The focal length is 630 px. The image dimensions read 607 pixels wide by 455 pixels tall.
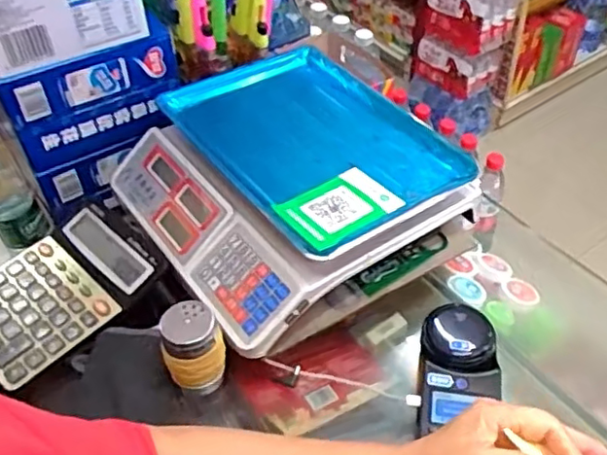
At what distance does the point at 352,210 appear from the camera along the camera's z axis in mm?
654

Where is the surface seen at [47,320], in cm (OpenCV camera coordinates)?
(-26.5, 9.6, 66.8)

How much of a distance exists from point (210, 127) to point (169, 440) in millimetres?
413

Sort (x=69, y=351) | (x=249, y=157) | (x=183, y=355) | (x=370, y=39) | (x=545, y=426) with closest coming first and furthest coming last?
(x=545, y=426)
(x=183, y=355)
(x=69, y=351)
(x=249, y=157)
(x=370, y=39)

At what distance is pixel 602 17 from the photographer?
7.907 feet

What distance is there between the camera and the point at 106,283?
27.55 inches

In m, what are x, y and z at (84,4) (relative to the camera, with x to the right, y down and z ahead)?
(-0.236, -0.241, 0.694)

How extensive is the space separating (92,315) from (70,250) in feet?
0.329

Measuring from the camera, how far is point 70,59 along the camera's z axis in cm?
72.1

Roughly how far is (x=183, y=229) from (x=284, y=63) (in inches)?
11.18

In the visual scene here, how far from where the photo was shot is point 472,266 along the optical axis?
868mm

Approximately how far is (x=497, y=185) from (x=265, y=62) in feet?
1.886

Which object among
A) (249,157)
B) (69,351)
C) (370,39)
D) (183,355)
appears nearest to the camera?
(183,355)

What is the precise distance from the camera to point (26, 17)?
0.671 metres

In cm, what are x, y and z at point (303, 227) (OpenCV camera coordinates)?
(0.0, 0.0, 61.7)

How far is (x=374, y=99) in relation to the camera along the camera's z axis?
78.7 centimetres

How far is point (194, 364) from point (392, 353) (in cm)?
30.1

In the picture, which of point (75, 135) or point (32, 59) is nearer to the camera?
point (32, 59)

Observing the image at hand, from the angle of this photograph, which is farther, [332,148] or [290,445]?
[332,148]

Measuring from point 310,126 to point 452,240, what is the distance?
0.730 ft

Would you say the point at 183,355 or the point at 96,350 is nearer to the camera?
the point at 183,355

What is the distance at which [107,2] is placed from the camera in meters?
0.706

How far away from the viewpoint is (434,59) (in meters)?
2.163
